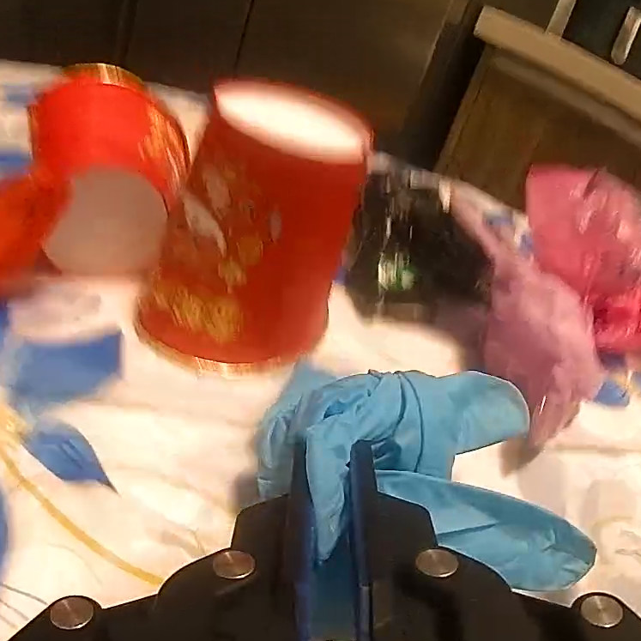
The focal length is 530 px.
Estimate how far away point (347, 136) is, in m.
0.155
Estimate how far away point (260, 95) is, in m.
0.157
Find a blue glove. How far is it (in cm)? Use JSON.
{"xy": [420, 420], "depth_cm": 13.3}
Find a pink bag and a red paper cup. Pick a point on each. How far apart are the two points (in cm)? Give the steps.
Pink bag: at (601, 238), depth ≈ 25.2 cm
Red paper cup: at (238, 288), depth ≈ 16.1 cm
Difference across the image ≈ 17.4 cm
Depth difference = 25.2 − 16.1 = 9.1 cm
Total distance = √(difference across the image² + depth difference²) = √(17.4² + 9.1²) = 19.6 cm
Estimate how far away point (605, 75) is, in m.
0.671
